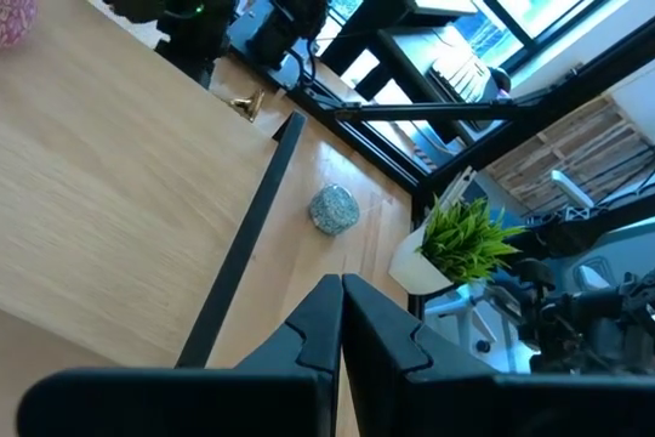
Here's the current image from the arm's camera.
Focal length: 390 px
Which sideways direction should the gripper take to line up with the plant? Answer: right
The plant is the target. Which way does the thin black bar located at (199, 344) have to move in the image to reach it, right or left? Answer: right
In this photo, would you say the thin black bar is down or up from the blue-grey ball? Answer: down
On the image's horizontal axis, does the thin black bar fall left or right of the blue-grey ball? Answer: left
If the gripper were moved 30 in forward, would its fingertips stop short of the blue-grey ball? Answer: no
Thinking about the thin black bar, would the plant need to go farther away from the camera or closer to the camera to end up in the same spot? Answer: closer
With the thin black bar as the fixed target, is the plant moved down or up in the image? Answer: down
